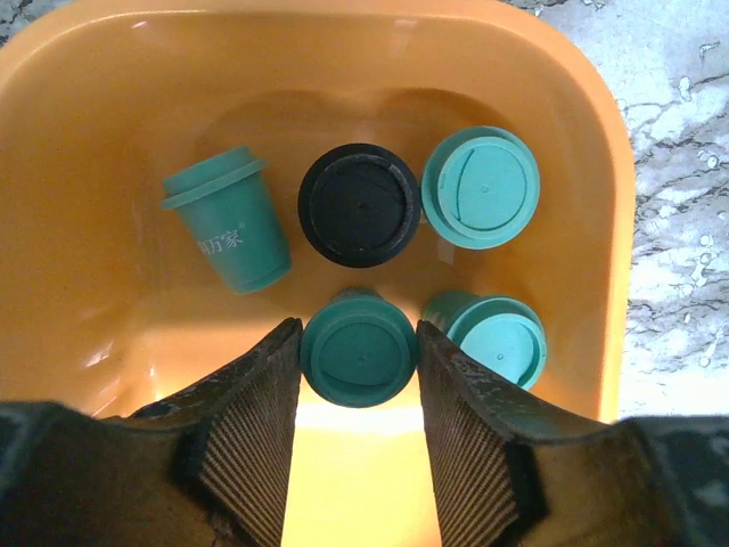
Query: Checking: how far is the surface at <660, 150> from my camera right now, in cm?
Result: approximately 17.9 cm
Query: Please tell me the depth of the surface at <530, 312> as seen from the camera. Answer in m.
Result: approximately 0.139 m
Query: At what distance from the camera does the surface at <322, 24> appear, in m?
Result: approximately 0.103 m
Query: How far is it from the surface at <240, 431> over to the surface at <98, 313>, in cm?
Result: approximately 9.3 cm
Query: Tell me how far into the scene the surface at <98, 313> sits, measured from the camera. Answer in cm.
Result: approximately 14.4 cm
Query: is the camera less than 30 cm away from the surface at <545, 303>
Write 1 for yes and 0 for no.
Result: 1
